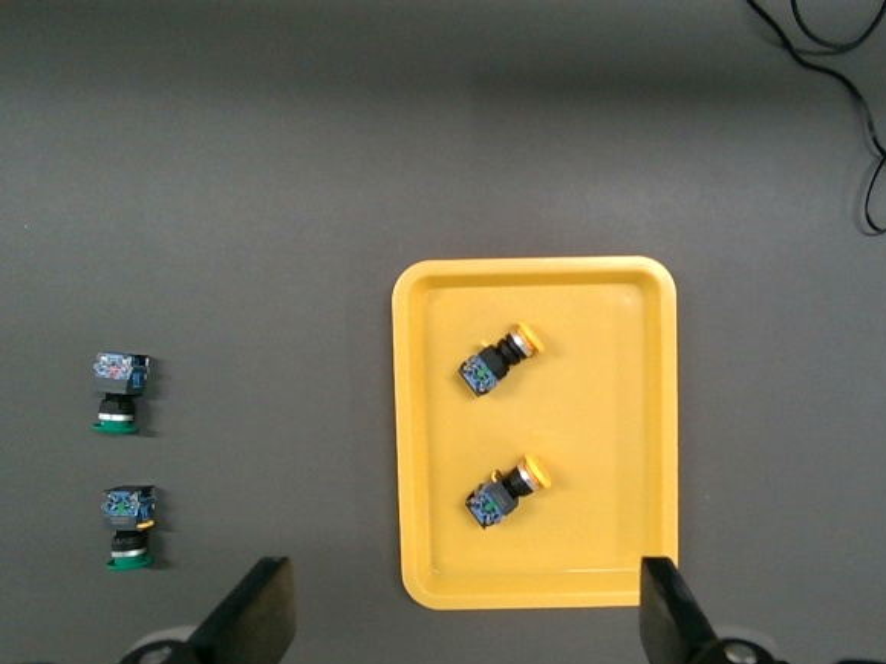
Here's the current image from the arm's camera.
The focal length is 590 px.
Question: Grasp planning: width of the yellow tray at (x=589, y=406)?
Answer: 26.5 centimeters

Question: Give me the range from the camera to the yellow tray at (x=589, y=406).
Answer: 58.6 centimeters

